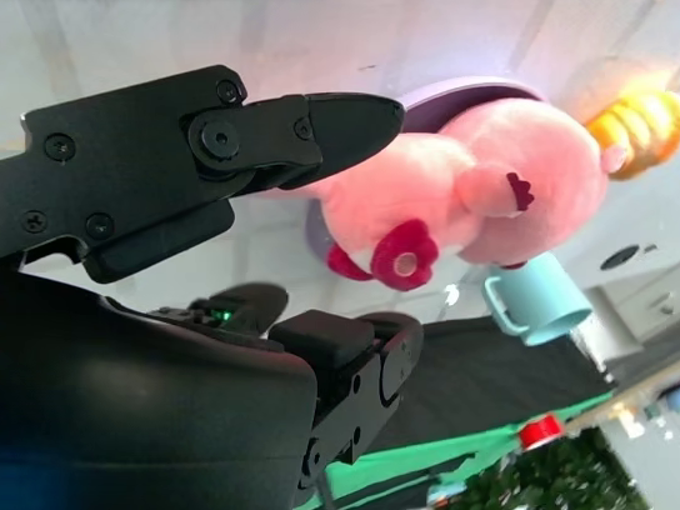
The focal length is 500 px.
> Depth of point (88, 9) from the viewer in centimeters?
20.7
> Can you tell how far point (528, 145) is from the camera in centimeters?
27.4
> If you stretched a string from point (435, 248) straight to point (226, 128), how long would it be in centimeters?
19.3
